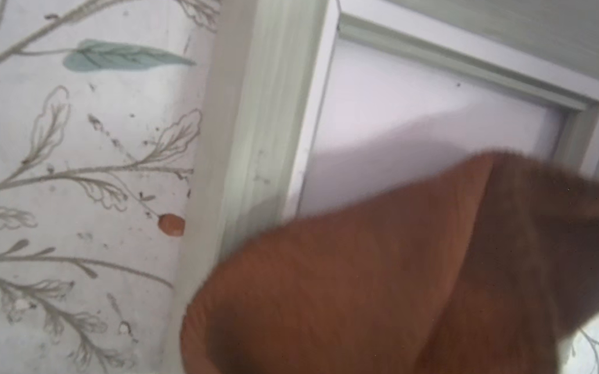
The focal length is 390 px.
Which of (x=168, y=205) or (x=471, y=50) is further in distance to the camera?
(x=471, y=50)

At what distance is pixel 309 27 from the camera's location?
92 mm

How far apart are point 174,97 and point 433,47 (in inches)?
2.57

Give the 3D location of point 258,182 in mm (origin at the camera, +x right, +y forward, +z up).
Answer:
(-10, 94, 1)

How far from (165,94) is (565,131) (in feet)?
0.410

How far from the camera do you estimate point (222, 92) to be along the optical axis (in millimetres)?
89

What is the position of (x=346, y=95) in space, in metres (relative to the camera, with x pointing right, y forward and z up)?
(0.010, 0.104, 0.021)

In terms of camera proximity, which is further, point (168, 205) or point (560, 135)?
point (560, 135)

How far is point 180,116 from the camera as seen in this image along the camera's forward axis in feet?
0.288

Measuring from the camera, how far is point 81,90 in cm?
7.6

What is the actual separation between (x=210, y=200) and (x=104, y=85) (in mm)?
34

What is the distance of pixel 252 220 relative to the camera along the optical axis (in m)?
0.095

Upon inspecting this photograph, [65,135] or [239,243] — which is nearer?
[65,135]

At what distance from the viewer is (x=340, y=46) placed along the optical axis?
0.332 ft

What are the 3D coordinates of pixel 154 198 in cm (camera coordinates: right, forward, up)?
(-3.5, 8.8, -0.2)

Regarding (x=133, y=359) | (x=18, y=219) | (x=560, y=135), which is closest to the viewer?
(x=18, y=219)

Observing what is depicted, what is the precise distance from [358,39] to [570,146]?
8.2 cm

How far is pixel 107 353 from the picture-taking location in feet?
0.296

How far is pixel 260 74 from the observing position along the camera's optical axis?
90 millimetres

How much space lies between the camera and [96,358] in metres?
0.089

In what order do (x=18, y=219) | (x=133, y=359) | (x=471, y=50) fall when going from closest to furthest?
1. (x=18, y=219)
2. (x=133, y=359)
3. (x=471, y=50)

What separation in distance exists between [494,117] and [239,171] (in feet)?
0.257

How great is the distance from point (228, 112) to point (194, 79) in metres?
0.010
